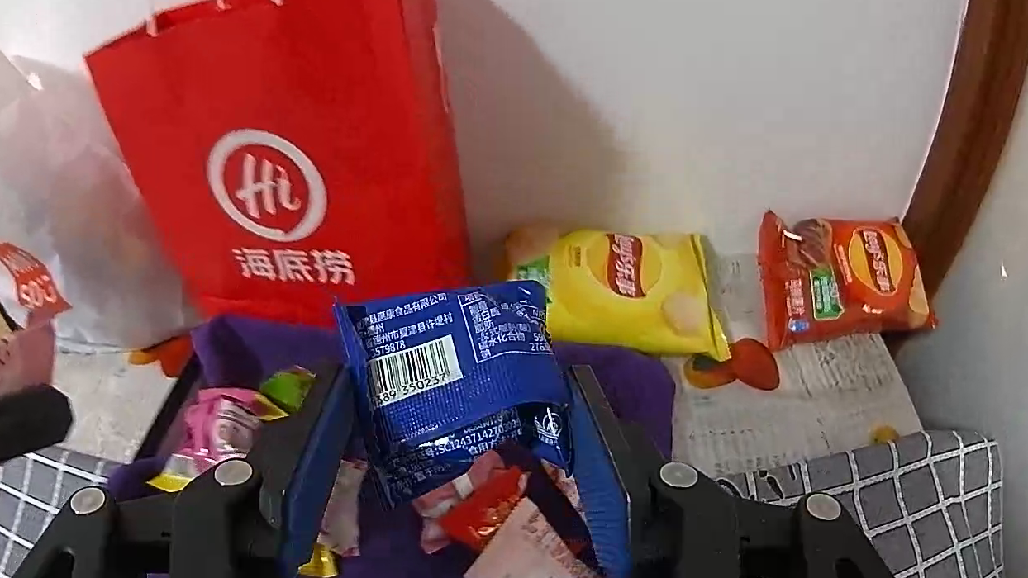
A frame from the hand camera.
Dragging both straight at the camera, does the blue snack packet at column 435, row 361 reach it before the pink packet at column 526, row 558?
yes
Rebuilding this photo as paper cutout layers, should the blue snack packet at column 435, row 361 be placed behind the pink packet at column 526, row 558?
no
